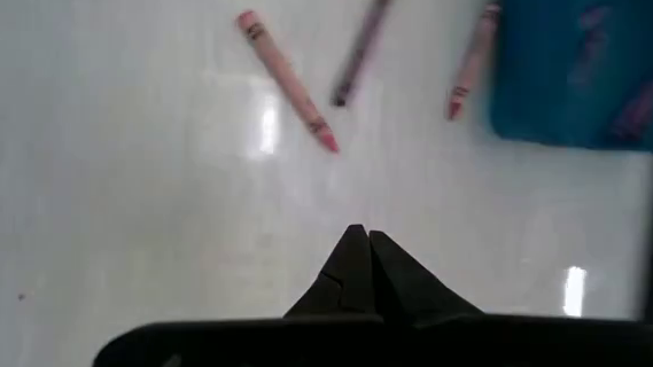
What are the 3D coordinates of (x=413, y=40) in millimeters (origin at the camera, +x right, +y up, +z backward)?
(64, 105, -271)

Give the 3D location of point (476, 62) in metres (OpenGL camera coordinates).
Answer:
(0.115, 0.093, -0.282)

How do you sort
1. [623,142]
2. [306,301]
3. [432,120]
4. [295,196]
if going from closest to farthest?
[306,301], [295,196], [432,120], [623,142]

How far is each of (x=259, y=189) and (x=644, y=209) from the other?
422mm

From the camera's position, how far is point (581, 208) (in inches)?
14.21

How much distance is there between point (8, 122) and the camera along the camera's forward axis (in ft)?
0.533

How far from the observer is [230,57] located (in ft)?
0.697

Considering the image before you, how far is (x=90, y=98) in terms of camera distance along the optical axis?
17.8 centimetres

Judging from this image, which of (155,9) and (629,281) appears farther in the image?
(629,281)

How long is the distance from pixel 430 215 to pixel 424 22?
144 mm

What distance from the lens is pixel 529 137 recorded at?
0.249 metres

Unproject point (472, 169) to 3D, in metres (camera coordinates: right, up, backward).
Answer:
(0.119, 0.012, -0.302)

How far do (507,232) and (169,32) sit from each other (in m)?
0.300

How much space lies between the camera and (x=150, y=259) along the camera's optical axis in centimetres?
18.8

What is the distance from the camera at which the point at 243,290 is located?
0.694ft

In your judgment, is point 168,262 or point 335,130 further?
point 335,130

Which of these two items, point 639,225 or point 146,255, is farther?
point 639,225

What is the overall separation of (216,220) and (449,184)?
18.3 cm

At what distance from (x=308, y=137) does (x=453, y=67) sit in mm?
136

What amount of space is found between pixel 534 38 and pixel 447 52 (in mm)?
62

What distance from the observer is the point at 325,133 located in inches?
9.32

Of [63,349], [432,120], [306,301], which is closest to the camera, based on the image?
[306,301]

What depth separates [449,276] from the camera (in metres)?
0.296
